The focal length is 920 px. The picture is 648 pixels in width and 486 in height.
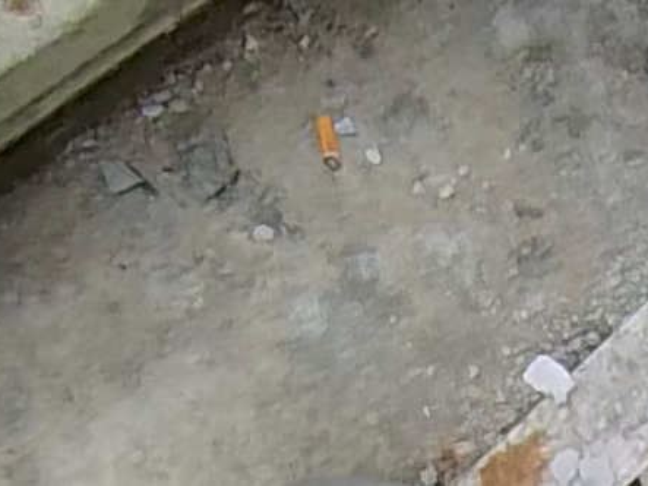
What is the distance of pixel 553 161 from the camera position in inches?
21.20

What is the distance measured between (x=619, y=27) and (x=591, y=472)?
0.907 feet

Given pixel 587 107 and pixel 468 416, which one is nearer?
pixel 468 416

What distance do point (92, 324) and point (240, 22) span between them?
0.673 feet

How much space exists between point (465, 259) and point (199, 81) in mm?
196

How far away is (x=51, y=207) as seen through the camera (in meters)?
0.541

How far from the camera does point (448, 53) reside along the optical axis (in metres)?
0.567

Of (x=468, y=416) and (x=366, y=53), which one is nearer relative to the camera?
(x=468, y=416)

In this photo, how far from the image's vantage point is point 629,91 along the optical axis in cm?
54.8

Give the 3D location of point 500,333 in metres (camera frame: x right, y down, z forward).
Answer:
(0.097, 0.049, 0.502)

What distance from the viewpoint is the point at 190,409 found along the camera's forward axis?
0.495m

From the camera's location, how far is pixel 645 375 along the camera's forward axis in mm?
488

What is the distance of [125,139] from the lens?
1.812 feet

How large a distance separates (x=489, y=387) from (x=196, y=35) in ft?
0.855

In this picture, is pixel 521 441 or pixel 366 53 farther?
pixel 366 53

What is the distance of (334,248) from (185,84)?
5.46 inches

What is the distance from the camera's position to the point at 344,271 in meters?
0.513

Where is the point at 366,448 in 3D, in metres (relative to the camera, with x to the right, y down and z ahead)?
(0.022, 0.108, 0.483)

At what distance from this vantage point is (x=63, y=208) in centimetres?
54.0

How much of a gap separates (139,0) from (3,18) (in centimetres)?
6.1

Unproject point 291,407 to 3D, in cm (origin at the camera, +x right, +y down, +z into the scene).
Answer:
(-1.7, 8.8, 49.3)
